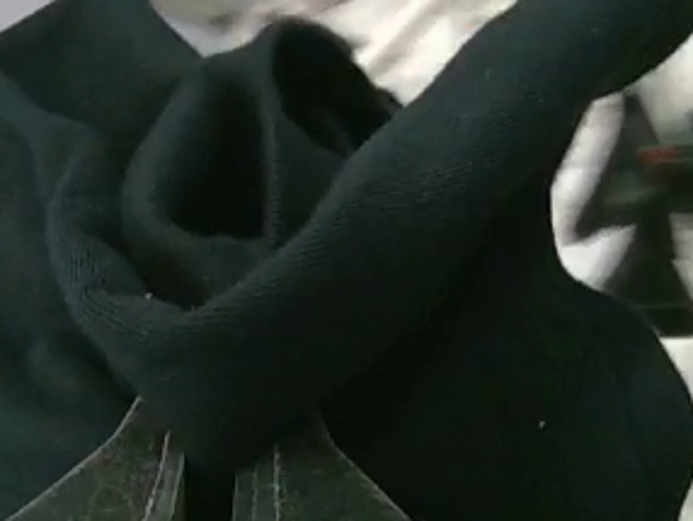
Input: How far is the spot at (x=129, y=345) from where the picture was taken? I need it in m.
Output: 0.108 meters
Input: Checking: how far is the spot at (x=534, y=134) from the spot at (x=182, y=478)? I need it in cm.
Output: 6.2 centimeters
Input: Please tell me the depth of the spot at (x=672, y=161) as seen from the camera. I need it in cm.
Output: 48.1 centimeters
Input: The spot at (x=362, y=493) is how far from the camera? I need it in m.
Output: 0.092 meters
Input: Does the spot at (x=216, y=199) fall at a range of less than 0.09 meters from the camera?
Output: no
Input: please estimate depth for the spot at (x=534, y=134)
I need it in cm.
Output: 12.3 centimeters
